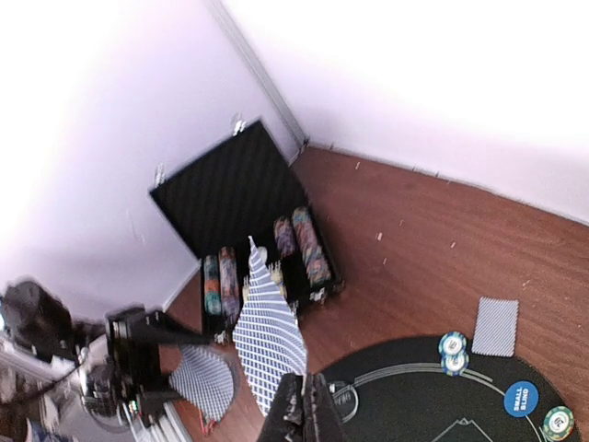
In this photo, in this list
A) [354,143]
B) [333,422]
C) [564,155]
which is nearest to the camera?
[333,422]

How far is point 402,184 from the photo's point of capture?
61.2 centimetres

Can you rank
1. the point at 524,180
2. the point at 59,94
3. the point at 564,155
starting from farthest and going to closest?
the point at 59,94 > the point at 524,180 > the point at 564,155

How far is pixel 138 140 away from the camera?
2.056 ft

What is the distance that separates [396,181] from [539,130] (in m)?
0.32

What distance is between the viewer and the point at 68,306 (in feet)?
2.01

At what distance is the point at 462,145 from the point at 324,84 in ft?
1.06

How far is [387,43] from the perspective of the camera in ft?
1.45

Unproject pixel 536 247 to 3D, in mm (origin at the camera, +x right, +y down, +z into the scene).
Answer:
(379, 46, 398)

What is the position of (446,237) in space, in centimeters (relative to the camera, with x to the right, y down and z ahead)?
(25.3, 3.2, 49.4)

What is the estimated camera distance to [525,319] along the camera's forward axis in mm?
348

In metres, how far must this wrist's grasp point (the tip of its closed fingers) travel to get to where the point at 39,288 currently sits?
0.28

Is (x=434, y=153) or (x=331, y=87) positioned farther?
(x=331, y=87)

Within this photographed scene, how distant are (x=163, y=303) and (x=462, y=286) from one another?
0.74 metres

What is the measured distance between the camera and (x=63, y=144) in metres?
0.52

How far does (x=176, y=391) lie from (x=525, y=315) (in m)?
0.46

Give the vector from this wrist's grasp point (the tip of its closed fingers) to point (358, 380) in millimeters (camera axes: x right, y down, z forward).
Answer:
(87, 186, 323)

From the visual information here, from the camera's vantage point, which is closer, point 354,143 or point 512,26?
point 512,26

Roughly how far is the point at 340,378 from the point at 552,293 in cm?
34.9

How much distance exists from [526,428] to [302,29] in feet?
2.48

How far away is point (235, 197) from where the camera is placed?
65.4 cm

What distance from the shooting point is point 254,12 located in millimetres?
583

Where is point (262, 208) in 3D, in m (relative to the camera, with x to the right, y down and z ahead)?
(-0.077, -0.021, 0.667)

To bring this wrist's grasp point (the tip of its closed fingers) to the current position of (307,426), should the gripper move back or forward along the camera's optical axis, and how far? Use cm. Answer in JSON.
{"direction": "back", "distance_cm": 2.7}

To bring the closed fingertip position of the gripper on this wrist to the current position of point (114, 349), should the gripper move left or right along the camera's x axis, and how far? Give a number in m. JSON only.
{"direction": "left", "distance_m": 0.182}

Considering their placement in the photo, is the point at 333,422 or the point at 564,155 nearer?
the point at 333,422

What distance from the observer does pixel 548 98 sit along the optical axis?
30.6cm
